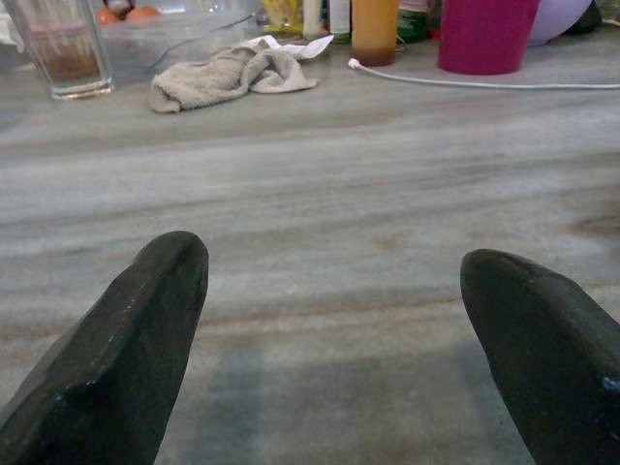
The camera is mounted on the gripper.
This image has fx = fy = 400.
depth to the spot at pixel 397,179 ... 21.2 centimetres.
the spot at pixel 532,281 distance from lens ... 7.5 centimetres.
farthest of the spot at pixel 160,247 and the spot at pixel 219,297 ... The spot at pixel 219,297.
